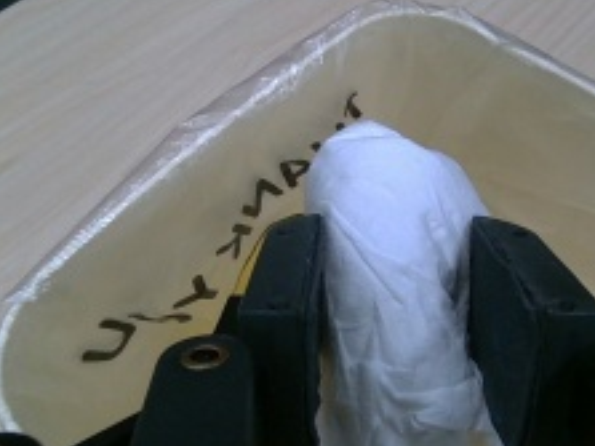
### From this vantage point, how far off is the crumpled white tissue wad at (398, 249)?
Approx. 10.5 centimeters

### Find the depth of the point at (198, 38).
Approx. 38.3 centimeters

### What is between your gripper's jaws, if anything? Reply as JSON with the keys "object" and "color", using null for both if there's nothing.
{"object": "crumpled tissue or cloth wad", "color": "white"}

### Say the depth of the point at (164, 343).
Approx. 16.8 centimeters

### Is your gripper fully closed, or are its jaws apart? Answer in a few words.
Jaws apart

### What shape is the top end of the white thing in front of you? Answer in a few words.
Rounded, like a dome

### Guess how far the point at (356, 428) is from the lens.
Approx. 9.5 centimeters

